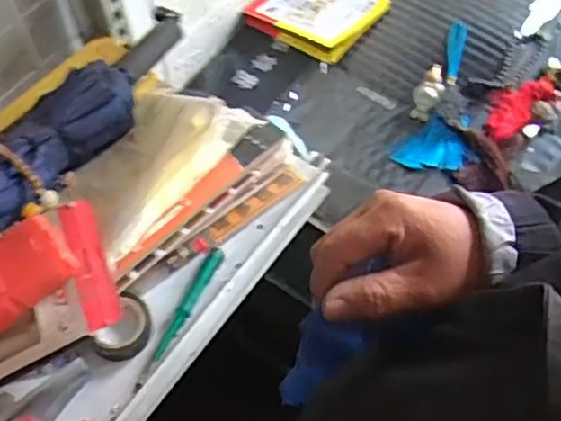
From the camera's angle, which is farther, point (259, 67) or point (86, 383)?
point (259, 67)

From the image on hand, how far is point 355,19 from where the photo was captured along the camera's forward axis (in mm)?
1077

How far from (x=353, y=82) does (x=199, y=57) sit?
25.7 cm

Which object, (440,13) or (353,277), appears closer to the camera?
(353,277)

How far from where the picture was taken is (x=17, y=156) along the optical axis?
624mm

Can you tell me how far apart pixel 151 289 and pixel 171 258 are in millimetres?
37

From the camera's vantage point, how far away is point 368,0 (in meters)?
1.075

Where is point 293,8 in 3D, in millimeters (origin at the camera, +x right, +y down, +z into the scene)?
(22, -337, 1112)

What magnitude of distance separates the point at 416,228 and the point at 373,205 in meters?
0.033

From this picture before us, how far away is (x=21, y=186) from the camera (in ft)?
2.008

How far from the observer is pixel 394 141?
38.64 inches

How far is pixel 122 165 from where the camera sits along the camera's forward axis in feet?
2.123

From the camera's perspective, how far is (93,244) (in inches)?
23.17

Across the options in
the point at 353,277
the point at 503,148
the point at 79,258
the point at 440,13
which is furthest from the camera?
the point at 440,13

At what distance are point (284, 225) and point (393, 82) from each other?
1.472 ft

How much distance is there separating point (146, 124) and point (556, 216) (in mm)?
412

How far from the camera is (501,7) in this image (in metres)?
1.043

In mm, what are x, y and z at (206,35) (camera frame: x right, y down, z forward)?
(-121, -285, 1077)

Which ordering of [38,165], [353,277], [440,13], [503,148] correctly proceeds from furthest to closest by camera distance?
[440,13] > [503,148] > [38,165] > [353,277]

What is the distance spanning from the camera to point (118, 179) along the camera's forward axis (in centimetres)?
63.3

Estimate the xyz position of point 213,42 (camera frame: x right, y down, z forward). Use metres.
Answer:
(-0.112, -0.280, 1.104)

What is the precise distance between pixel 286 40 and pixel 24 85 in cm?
50.2
